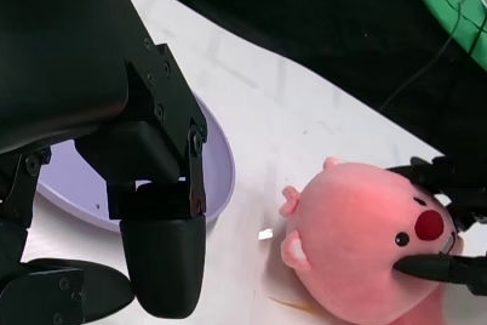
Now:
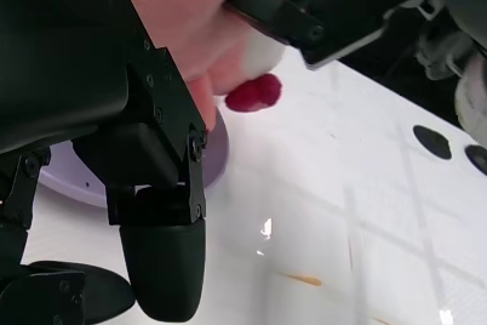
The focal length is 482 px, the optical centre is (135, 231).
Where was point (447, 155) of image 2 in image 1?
hidden
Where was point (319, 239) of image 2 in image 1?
hidden
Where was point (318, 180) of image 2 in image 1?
hidden
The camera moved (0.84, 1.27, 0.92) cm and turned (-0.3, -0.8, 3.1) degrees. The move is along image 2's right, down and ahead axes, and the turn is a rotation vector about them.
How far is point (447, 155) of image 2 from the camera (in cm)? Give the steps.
Same point in image 1: hidden, so can't triangulate
Depth: about 59.5 cm
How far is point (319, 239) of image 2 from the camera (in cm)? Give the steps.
Same point in image 1: hidden, so can't triangulate
Depth: about 39.7 cm
